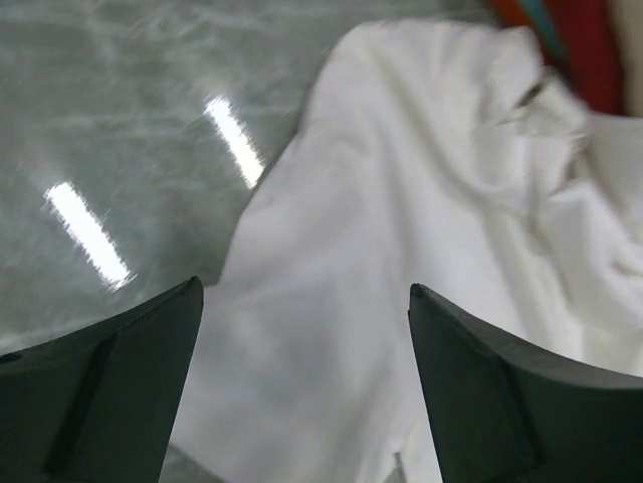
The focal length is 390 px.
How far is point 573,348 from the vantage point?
0.972 ft

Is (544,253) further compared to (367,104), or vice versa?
(544,253)

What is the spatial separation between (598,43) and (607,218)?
3.80 inches

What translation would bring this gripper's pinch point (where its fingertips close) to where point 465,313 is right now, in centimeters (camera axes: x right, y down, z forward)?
(4.7, 0.2, -3.8)

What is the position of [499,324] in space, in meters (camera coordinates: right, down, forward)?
(0.125, 0.056, 0.273)

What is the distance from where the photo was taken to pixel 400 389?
24.9 cm

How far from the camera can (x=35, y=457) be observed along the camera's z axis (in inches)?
2.65

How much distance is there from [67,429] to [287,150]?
0.17m

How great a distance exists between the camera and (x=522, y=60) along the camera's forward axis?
23.0 cm

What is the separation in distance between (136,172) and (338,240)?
114 millimetres

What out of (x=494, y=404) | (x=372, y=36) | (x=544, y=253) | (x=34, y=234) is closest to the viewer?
(x=494, y=404)

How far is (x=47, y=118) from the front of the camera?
18.4cm

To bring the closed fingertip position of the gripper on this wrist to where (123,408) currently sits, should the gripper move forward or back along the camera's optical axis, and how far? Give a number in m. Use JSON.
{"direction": "back", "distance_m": 0.057}

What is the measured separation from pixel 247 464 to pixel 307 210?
0.498 feet

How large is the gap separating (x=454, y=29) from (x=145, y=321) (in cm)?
24.4

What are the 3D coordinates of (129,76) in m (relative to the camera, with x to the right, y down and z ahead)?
(-0.094, -0.082, 0.192)

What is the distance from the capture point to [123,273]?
0.20 meters

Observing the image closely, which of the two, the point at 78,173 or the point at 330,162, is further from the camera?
the point at 330,162

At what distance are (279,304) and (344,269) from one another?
4.3 centimetres

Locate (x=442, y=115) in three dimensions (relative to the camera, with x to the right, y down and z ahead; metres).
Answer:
(0.077, -0.081, 0.246)

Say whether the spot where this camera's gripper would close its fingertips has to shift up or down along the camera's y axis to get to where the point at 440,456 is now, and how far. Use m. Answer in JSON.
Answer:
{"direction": "down", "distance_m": 0.043}

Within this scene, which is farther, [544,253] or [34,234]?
[544,253]

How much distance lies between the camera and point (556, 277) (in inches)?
11.25

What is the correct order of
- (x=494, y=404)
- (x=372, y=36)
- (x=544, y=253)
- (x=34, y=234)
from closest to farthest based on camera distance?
1. (x=494, y=404)
2. (x=34, y=234)
3. (x=372, y=36)
4. (x=544, y=253)

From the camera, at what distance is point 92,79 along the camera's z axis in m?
0.19

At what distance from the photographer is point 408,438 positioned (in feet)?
0.84

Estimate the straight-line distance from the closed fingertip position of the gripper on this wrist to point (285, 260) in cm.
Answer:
7.7
